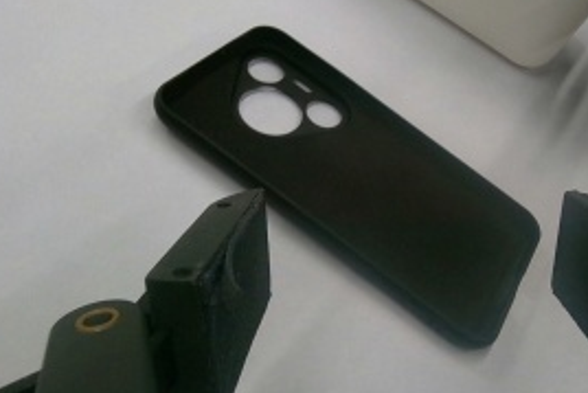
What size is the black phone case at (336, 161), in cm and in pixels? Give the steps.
Physical span: about 16.8 cm
Edge pixels: (203, 61), (514, 294)
Span in pixels = sqrt((514 - 203)^2 + (294 - 61)^2) = 389 px
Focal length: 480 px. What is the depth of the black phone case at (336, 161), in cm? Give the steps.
Distance from the camera = focal length * physical span / span in pixels = 480 * 16.8 / 389 = 20.7 cm
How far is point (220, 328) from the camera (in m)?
0.075
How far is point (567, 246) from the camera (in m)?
0.105
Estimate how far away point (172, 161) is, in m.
0.186
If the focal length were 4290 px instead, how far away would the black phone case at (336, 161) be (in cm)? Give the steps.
Distance from the camera = focal length * physical span / span in pixels = 4290 * 16.8 / 389 = 185.3 cm
